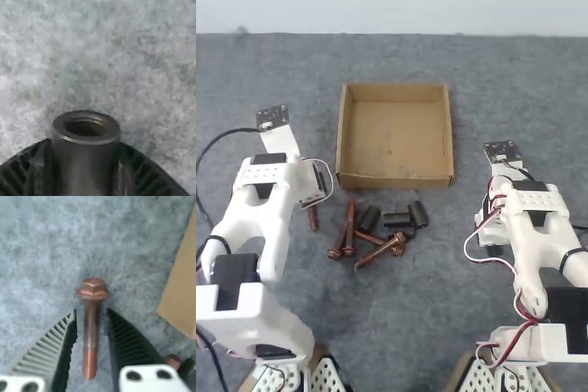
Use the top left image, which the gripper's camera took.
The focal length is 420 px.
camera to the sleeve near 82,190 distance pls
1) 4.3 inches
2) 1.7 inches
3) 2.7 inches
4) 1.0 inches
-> 1
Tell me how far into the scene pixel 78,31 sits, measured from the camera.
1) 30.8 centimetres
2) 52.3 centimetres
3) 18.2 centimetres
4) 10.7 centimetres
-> 4
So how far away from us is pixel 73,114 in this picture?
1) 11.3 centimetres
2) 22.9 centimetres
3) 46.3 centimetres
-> 1
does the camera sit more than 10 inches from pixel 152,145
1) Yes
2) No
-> 2
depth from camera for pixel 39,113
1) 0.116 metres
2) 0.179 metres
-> 1
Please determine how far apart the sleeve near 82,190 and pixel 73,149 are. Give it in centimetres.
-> 1.2 centimetres
